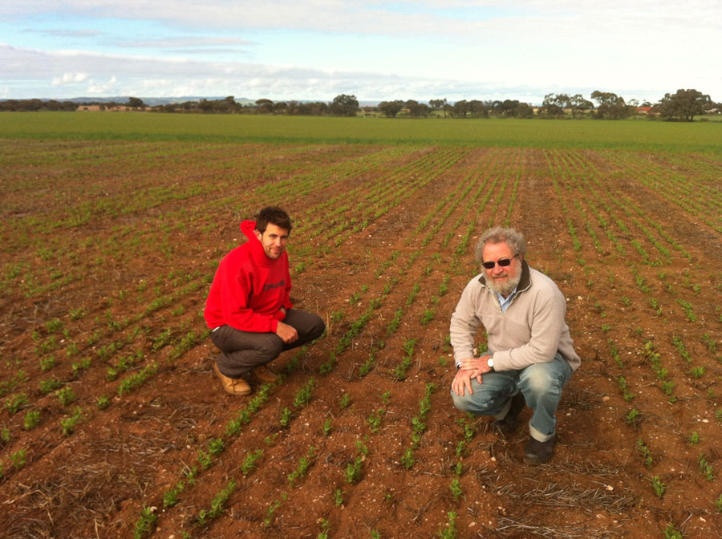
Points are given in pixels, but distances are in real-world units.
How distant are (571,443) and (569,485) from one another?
0.53 m

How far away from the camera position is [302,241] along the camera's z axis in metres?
10.1

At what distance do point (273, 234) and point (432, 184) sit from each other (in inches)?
550

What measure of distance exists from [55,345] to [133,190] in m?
11.5

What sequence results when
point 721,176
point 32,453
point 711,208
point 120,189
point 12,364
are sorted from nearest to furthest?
point 32,453
point 12,364
point 711,208
point 120,189
point 721,176

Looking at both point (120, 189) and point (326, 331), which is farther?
point (120, 189)

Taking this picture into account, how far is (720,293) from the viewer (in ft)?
23.6

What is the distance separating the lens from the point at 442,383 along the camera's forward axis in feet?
16.1

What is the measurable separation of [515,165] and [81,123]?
166ft

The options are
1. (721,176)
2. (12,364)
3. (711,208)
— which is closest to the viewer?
(12,364)

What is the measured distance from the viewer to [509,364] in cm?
359

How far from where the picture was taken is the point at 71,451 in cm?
383

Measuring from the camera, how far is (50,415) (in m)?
4.30

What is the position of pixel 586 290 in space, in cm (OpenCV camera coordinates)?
(338, 32, 735)

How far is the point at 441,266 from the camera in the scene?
27.9 feet

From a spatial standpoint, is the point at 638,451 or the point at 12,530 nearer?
the point at 12,530

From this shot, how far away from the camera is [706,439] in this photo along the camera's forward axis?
4.03m

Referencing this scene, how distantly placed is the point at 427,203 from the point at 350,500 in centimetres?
1143

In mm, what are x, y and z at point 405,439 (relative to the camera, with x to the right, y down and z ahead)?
(368, 1409, 4039)

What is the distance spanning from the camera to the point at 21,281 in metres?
7.61

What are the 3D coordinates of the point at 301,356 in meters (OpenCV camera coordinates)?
(-0.66, 0.96, 5.39)

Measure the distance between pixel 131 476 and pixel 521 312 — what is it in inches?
122

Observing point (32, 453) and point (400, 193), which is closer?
point (32, 453)
